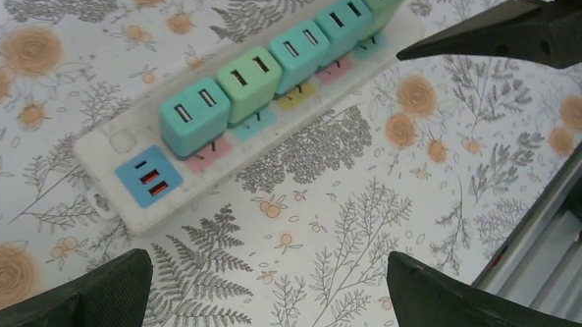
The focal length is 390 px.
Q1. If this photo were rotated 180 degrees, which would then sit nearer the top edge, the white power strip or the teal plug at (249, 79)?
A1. the white power strip

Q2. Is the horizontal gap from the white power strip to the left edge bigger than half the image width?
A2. no

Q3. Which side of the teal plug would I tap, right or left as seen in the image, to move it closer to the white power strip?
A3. right

